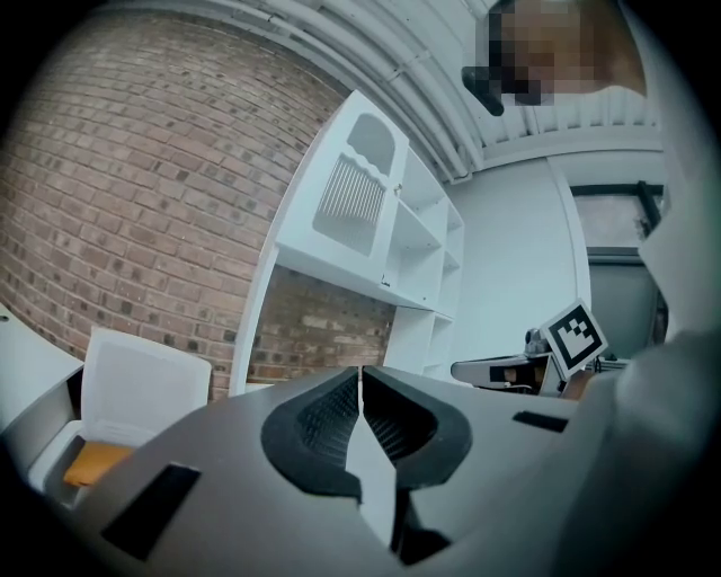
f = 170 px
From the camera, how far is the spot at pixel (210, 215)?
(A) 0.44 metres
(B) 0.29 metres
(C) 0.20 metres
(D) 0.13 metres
A
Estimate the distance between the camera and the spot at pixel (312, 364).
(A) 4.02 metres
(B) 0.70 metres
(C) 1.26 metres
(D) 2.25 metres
B
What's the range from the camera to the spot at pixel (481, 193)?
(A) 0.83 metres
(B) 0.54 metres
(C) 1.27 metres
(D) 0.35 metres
C
